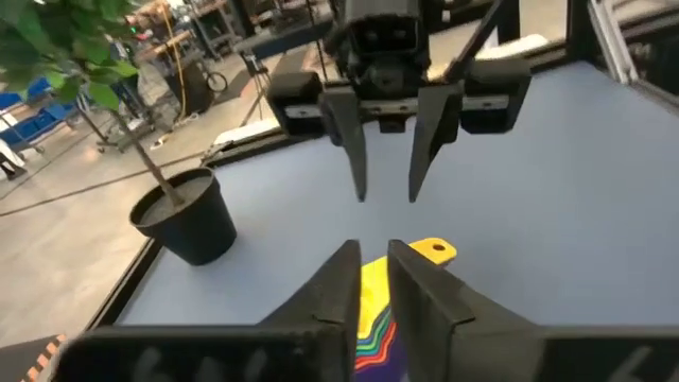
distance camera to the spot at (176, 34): 4.739m
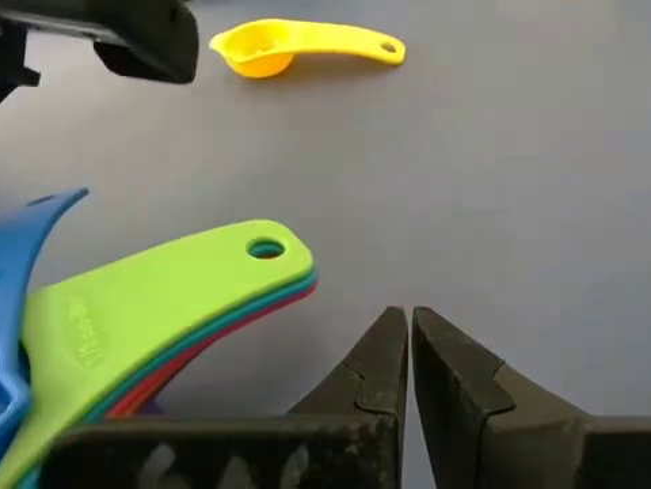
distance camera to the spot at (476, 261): 0.177m
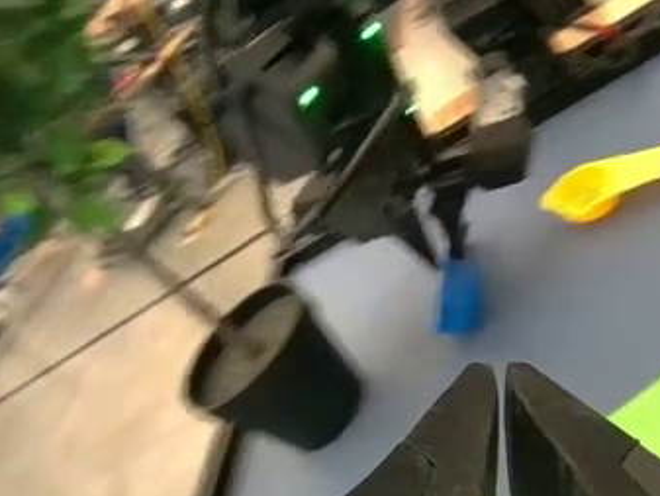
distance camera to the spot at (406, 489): 0.062m
